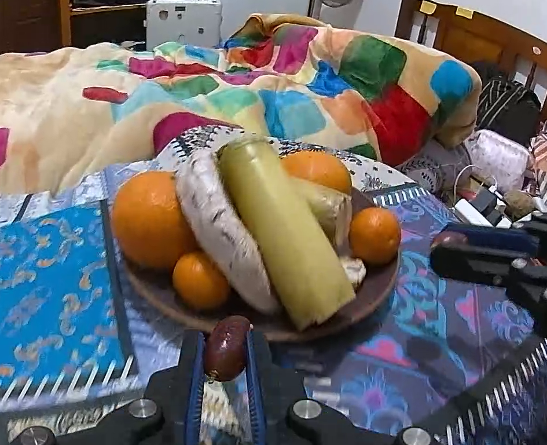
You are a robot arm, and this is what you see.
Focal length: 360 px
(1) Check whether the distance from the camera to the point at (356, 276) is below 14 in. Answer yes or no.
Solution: Yes.
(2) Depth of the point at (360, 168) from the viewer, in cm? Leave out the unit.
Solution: 36.2
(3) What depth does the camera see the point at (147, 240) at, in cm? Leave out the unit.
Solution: 18.6
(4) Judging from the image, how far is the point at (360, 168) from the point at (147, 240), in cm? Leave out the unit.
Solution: 24.7
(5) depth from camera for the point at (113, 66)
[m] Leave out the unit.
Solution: 0.717
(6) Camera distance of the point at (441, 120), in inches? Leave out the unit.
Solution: 25.3
